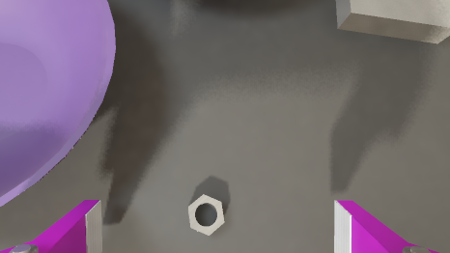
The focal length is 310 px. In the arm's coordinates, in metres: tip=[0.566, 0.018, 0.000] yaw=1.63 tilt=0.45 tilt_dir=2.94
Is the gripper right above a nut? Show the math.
Nut: at (217, 214)
Going straight down, the gripper lands at: (213, 225)
Gap right in the picture ~ 0.002 m
Gap up in the picture ~ 0.005 m
Picture right, in the arm's axes = (cos(yaw), sin(yaw)) = (cos(1.63), sin(1.63)) = (-0.059, 0.998)
Picture up, in the arm's axes = (-sin(yaw), cos(yaw)) = (-0.998, -0.059)
Move = gap right * picture right + gap up * picture up = 0.002 * (-0.059, 0.998) + 0.005 * (-0.998, -0.059) = (-0.005, 0.002) m
Target = tip + move = (0.566, 0.018) + (-0.005, 0.002) = (0.561, 0.020) m
Distance to move = sqrt((-0.005)**2 + 0.002**2) = 0.005 m
Lined up (within 0.02 m)? 0.005 < 0.02, so yes
